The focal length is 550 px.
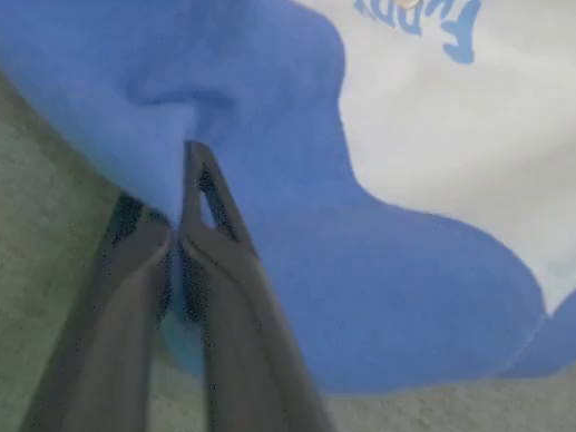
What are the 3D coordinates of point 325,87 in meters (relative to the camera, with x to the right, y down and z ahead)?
(0.009, -0.031, 0.133)

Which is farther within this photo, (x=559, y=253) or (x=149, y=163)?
(x=559, y=253)

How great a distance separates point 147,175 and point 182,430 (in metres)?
0.057

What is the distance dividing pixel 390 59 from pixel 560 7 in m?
0.073

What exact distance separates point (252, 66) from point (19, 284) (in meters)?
0.066

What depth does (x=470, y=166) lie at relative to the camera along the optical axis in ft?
0.554

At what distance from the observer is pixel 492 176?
17.3 cm

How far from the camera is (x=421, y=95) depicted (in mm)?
163

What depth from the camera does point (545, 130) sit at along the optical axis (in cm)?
19.1

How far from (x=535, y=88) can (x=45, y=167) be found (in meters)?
0.157

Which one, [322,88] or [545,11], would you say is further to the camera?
[545,11]

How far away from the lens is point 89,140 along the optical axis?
99 millimetres

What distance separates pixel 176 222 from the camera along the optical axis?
0.282ft

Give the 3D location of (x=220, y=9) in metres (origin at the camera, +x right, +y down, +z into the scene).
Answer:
(-0.014, -0.045, 0.113)

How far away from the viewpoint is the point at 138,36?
0.109 meters

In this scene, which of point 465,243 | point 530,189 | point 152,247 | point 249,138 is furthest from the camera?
point 530,189

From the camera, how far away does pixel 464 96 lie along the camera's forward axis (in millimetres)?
173

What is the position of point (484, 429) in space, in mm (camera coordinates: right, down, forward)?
(50, 55, 169)

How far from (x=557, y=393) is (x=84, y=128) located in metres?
0.161

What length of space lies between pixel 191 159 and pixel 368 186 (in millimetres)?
62

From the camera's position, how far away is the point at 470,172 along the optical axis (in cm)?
16.8

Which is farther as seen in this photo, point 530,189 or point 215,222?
point 530,189

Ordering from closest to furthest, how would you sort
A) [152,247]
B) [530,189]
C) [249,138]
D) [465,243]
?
[152,247]
[249,138]
[465,243]
[530,189]
